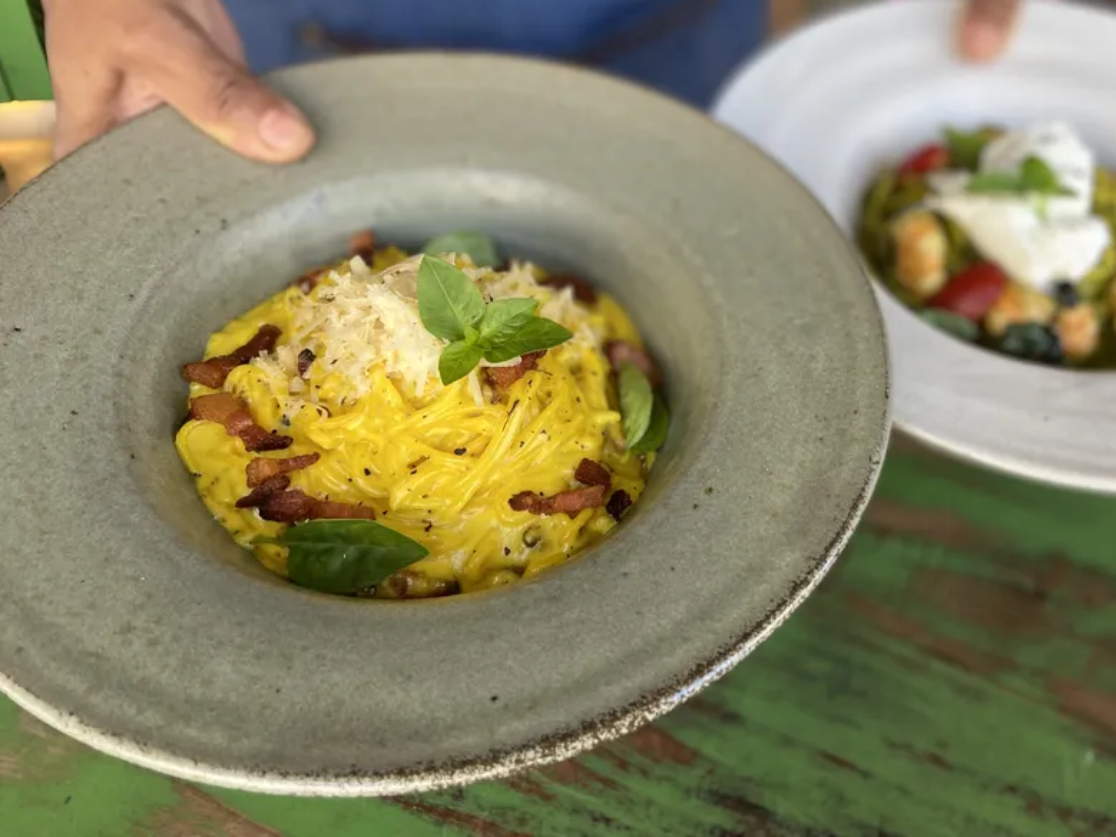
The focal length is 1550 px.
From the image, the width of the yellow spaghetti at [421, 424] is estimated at 13.9cm.
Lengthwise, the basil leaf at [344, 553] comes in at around 4.9cm.
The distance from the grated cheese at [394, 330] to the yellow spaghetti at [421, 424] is 3.0cm.
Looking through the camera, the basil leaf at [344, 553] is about 43.5cm away.
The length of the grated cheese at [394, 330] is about 9.8cm.
